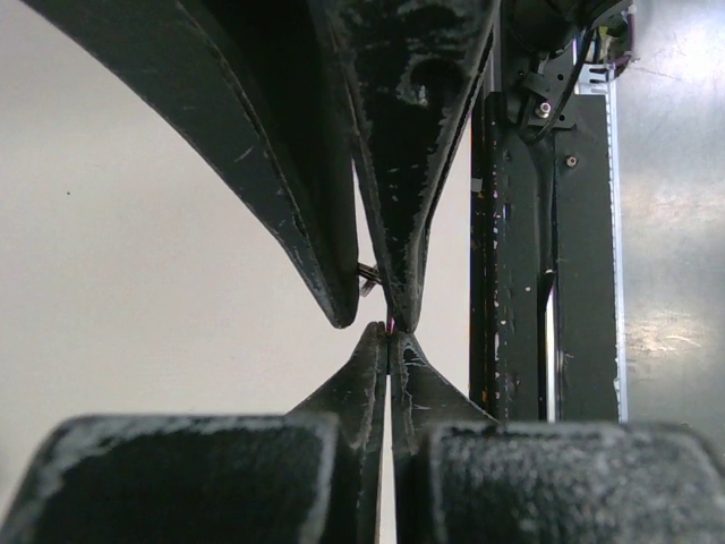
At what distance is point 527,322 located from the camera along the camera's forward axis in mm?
433

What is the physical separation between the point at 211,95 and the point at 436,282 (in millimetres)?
374

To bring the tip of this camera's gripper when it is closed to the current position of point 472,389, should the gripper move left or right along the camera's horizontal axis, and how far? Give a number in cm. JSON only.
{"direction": "right", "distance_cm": 9.1}

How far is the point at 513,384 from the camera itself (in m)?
0.426

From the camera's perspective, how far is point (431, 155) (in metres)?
0.073

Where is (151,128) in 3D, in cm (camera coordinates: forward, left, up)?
(41.3, 17.3, 11.8)

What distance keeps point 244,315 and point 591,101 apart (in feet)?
1.252

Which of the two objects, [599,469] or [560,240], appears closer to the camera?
[599,469]

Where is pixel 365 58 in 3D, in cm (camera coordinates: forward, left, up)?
(5.8, 0.0, 2.6)

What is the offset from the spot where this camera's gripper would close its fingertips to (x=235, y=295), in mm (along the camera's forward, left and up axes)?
(260, 112, -1)

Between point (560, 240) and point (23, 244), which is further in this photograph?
point (560, 240)

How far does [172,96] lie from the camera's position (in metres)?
0.070

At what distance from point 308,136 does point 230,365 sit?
0.345 meters

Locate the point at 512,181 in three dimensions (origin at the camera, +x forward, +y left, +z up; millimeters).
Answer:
(442, -139, 83)

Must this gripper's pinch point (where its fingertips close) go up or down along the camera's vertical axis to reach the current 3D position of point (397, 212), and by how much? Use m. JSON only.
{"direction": "up", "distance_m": 0.029}

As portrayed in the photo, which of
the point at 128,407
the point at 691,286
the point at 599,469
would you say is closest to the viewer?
the point at 599,469

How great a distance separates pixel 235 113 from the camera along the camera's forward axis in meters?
0.070

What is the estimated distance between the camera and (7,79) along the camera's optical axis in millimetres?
404

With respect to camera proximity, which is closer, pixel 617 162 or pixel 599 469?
pixel 599 469

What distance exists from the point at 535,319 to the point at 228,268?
0.894 ft

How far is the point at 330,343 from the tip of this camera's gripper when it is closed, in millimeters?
270

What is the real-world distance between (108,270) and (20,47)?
0.634ft

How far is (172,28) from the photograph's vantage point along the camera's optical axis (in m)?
0.059

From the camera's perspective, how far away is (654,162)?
0.460 m

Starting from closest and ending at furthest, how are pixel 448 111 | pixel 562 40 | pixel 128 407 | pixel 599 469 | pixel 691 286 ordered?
pixel 599 469 → pixel 448 111 → pixel 128 407 → pixel 562 40 → pixel 691 286

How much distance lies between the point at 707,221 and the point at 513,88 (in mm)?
238

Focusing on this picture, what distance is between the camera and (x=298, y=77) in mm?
80
